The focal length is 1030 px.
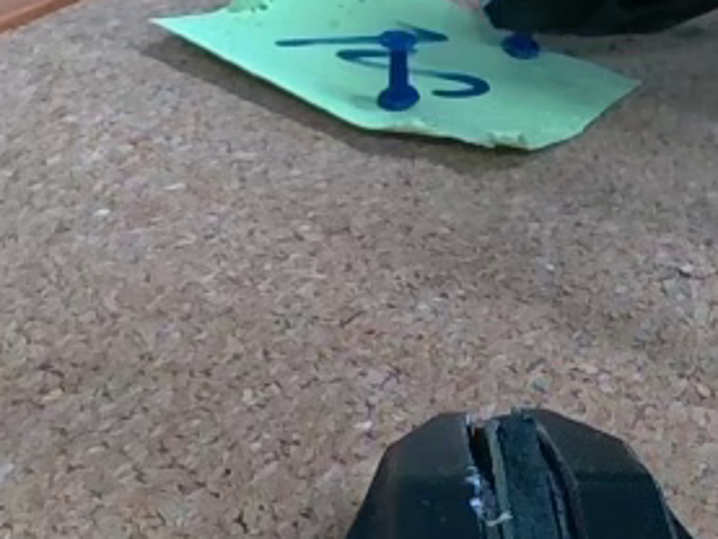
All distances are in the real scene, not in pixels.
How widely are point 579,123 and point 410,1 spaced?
0.184 feet

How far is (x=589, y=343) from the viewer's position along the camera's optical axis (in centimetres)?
13.6

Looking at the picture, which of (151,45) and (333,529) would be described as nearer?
(333,529)

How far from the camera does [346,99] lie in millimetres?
186

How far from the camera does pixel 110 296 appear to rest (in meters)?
0.143

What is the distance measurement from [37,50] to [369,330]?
0.104m

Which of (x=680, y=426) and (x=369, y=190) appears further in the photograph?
(x=369, y=190)

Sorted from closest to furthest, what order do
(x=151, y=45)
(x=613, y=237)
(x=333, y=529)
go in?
(x=333, y=529) < (x=613, y=237) < (x=151, y=45)

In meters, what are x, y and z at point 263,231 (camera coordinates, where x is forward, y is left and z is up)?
(0.156, 0.014, 0.005)

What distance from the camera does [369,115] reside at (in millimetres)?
181

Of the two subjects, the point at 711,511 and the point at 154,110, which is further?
the point at 154,110

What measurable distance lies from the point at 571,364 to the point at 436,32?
0.096 m

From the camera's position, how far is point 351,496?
115 mm

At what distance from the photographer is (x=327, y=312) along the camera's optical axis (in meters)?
0.141

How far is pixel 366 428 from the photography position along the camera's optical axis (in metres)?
0.124

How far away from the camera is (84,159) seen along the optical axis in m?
0.172

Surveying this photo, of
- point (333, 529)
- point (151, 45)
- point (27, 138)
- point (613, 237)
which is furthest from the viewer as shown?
point (151, 45)

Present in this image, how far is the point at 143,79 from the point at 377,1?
2.14 inches

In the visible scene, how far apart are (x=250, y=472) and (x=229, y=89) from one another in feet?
0.304

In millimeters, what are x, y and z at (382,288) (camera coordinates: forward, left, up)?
(145, -3, -3)

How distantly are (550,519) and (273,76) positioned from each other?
0.134 m

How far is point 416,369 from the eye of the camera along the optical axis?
0.132 metres

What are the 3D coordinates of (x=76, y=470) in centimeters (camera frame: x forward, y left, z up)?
(11.8, 3.3, -2.3)
